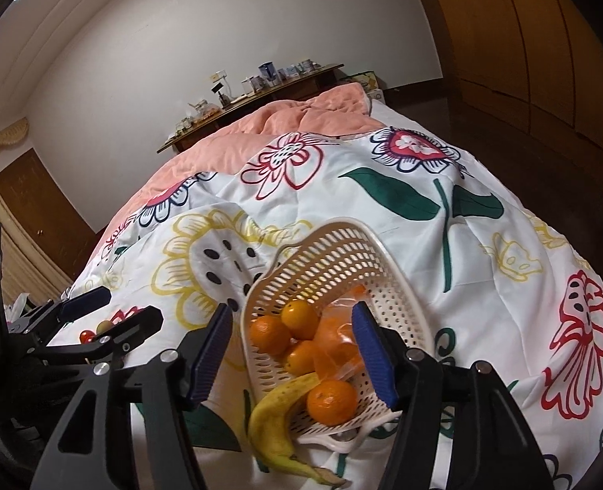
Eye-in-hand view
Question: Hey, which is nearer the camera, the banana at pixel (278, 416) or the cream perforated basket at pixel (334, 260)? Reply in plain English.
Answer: The banana, by the look of it.

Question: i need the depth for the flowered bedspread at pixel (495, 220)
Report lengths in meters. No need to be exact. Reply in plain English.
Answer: Depth: 0.25 m.

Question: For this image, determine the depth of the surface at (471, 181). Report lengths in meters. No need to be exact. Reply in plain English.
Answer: 0.33 m from the camera.

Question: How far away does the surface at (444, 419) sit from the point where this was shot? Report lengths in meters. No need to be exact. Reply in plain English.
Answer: Around 0.12 m.

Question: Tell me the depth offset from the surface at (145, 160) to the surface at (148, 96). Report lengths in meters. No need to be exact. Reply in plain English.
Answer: Around -0.50 m, I think.

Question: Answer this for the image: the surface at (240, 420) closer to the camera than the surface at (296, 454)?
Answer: No

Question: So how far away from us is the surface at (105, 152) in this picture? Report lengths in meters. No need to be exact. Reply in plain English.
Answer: 2.32 m from the camera.

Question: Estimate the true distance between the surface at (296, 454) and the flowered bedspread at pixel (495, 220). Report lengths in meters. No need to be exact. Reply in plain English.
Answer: They're about 0.34 m apart.

